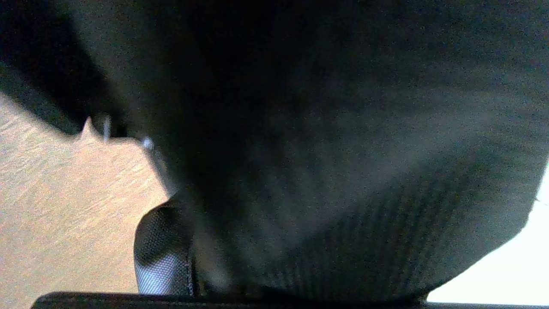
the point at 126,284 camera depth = 82.0 cm
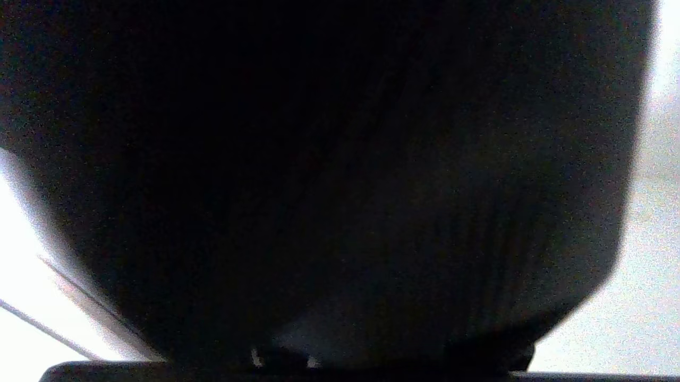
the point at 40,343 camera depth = 21.8 cm
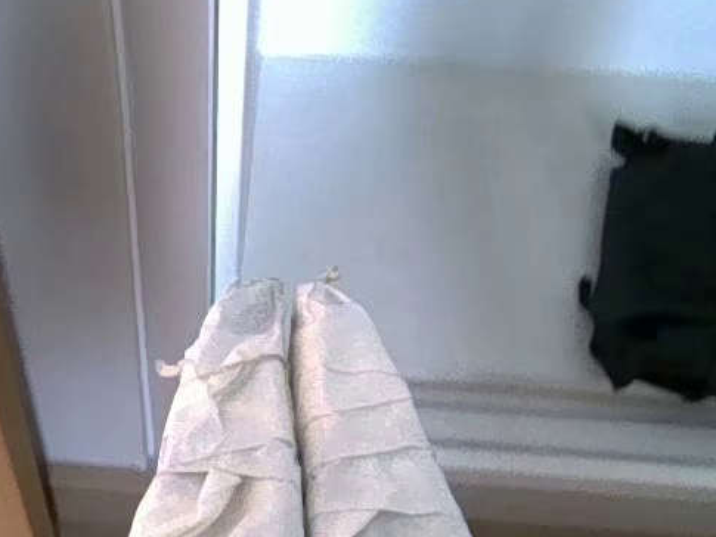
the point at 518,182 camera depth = 106.1 cm
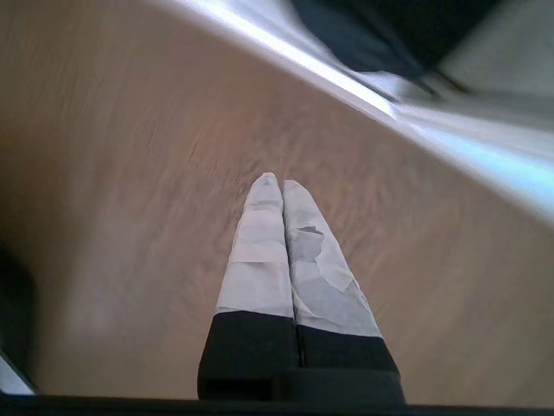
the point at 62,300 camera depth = 63.1 cm
